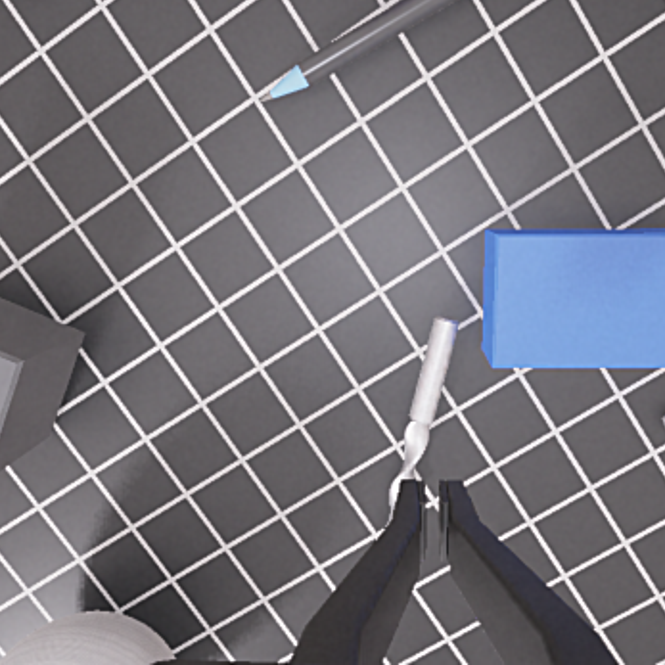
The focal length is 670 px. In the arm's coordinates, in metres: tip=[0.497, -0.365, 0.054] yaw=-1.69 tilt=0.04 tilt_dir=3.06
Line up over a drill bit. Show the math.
Drill bit: pixel (426, 395)
Going straight down, the gripper lands at: (423, 434)
Error right in the image: about 0.000 m
Error up in the image: about 0.014 m
Image right, in the arm's axes = (cos(yaw), sin(yaw)) = (cos(-1.69), sin(-1.69)) = (-0.119, -0.993)
Image up, in the arm's axes = (-sin(yaw), cos(yaw)) = (0.993, -0.119)
Move = error right * image right + error up * image up = 0.000 * (-0.119, -0.993) + 0.014 * (0.993, -0.119) = (0.014, -0.002) m
Target = tip + move = (0.497, -0.365) + (0.014, -0.002) = (0.511, -0.367) m
Length of the move = sqrt(0.014^2 + (-0.002)^2) = 0.014 m
Lined up already (within 0.02 m)? 0.014 < 0.02, so yes
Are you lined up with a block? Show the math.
Block: pixel (596, 298)
Going straight down, the gripper lands at: (423, 434)
Error right in the image: about 0.049 m
Error up in the image: about 0.050 m
Image right, in the arm's axes = (cos(yaw), sin(yaw)) = (cos(-1.69), sin(-1.69)) = (-0.119, -0.993)
Image up, in the arm's axes = (-sin(yaw), cos(yaw)) = (0.993, -0.119)
Move = error right * image right + error up * image up = 0.049 * (-0.119, -0.993) + 0.050 * (0.993, -0.119) = (0.044, -0.055) m
Target = tip + move = (0.497, -0.365) + (0.044, -0.055) = (0.541, -0.420) m
Length of the move = sqrt(0.044^2 + (-0.055)^2) = 0.070 m
Lined up (within 0.02 m)? 0.070 >= 0.02, so no
